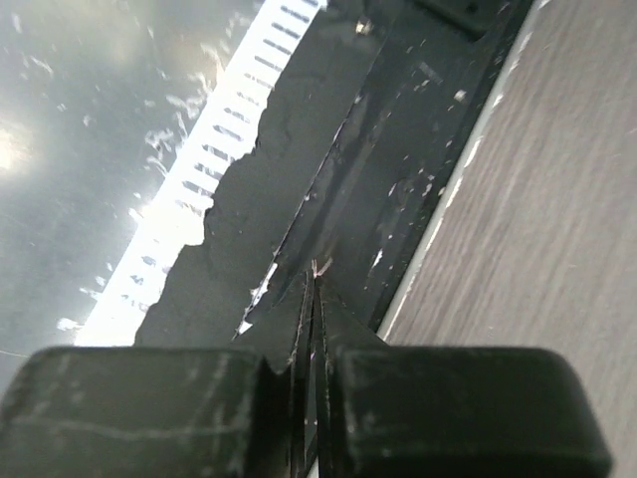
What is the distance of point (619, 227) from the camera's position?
0.23 metres

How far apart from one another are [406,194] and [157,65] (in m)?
0.15

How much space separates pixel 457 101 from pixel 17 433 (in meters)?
0.23

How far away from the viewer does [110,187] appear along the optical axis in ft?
0.64

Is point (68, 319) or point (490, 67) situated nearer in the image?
point (68, 319)

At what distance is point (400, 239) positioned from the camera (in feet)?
0.69

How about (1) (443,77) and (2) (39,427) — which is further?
(1) (443,77)

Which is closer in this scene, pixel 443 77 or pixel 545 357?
pixel 545 357

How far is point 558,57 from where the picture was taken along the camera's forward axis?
0.23 m

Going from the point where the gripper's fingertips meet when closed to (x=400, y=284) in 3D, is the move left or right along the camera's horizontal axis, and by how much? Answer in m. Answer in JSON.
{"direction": "right", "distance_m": 0.046}

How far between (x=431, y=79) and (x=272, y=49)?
90 mm

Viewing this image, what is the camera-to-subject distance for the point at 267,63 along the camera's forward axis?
208 mm

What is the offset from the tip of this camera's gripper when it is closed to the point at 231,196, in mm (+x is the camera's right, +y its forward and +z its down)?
(-43, 51, -40)

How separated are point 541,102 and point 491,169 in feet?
0.18

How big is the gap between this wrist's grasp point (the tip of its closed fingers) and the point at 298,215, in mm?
63

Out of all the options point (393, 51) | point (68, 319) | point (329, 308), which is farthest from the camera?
point (393, 51)

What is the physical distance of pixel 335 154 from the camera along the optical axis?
8.22 inches

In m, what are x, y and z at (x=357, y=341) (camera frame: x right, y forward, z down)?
(0.008, 0.085, 0.022)

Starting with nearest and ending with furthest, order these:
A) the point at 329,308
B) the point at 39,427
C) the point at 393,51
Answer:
the point at 39,427
the point at 329,308
the point at 393,51

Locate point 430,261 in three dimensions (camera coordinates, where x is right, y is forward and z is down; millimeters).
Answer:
(61, 214, 12)

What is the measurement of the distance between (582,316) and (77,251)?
0.28 metres

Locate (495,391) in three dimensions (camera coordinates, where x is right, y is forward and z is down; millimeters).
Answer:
(15, 32, 13)

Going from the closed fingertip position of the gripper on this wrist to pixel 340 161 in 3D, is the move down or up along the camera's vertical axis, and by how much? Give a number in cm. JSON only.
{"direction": "up", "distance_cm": 5.9}

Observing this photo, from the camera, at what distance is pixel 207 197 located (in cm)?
20.0

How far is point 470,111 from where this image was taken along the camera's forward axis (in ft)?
0.73

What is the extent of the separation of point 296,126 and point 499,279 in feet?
0.46

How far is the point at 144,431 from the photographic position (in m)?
0.03
